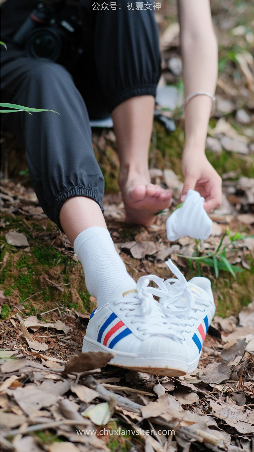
Measured across, the white crew sock near (101, 264) comes to 66 mm.
From the image, the width of the crumpled white sock in hand near (189, 219) is estimated at 89 mm.
The crumpled white sock in hand near (189, 219) is at a depth of 1094 mm.
